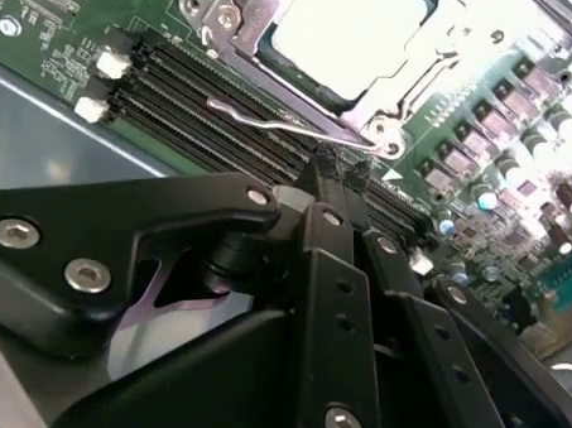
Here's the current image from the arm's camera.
Relative to the camera, the point at (83, 83) sits at a depth of 20 centimetres.
The distance between the lens and the point at (456, 61) is 18 centimetres.
The distance from the point at (159, 95) to the cpu seen at (349, 17) is 8 centimetres.
The distance separating the point at (301, 361) and the point at (456, 61) is roughly 15 centimetres.
Relative to the camera, the cpu seen at (349, 17) sits at a depth of 17 centimetres.
The distance from the camera to the point at (159, 95) is 20 centimetres.
Measured from the camera, the point at (431, 250) is 21 centimetres away.
Comparing the point at (125, 150) with the point at (301, 361), the nearer to the camera is the point at (301, 361).
